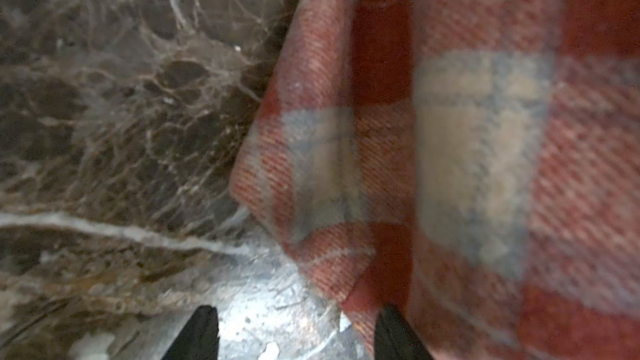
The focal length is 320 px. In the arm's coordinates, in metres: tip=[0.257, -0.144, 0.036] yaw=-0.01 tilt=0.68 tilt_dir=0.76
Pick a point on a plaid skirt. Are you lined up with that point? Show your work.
Plaid skirt: at (537, 102)
Where the gripper would land if it went straight down: (249, 285)
Gap right in the image: about 0.031 m
Gap up in the image: about 0.058 m
Image right, in the arm's axes = (cos(yaw), sin(yaw)) = (cos(-0.01), sin(-0.01)) = (1.000, -0.010)
Image up, in the arm's axes = (-sin(yaw), cos(yaw)) = (0.010, 1.000)
Move = gap right * image right + gap up * image up = 0.031 * (1.000, -0.010) + 0.058 * (0.010, 1.000) = (0.032, 0.058) m
Target = tip + move = (0.257, -0.144) + (0.032, 0.058) = (0.289, -0.086) m
Distance to move = sqrt(0.032^2 + 0.058^2) = 0.066 m
Lined up (within 0.02 m)? 0.066 >= 0.02, so no
